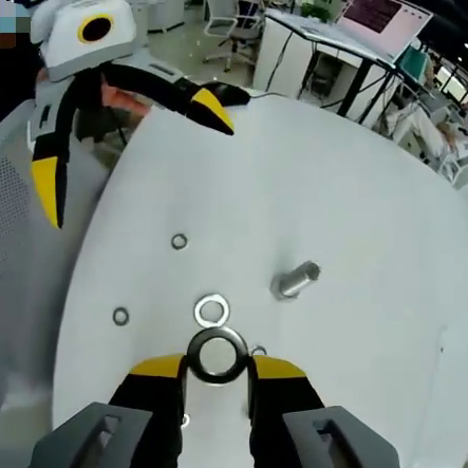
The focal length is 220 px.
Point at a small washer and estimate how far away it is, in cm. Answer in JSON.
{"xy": [213, 298], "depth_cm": 22.1}
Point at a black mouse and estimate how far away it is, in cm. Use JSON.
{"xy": [229, 95], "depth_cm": 31.5}
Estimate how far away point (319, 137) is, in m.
0.319
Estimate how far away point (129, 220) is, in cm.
24.6
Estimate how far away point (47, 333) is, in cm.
20.6
